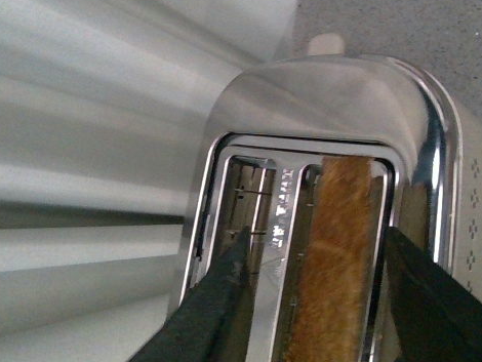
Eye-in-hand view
Along the approach axis, how far is the toaster ahead of the jaws?
Answer:
approximately 2.4 in
With respect to the gripper, is the toaster located on the left or on the right?
Answer:
right
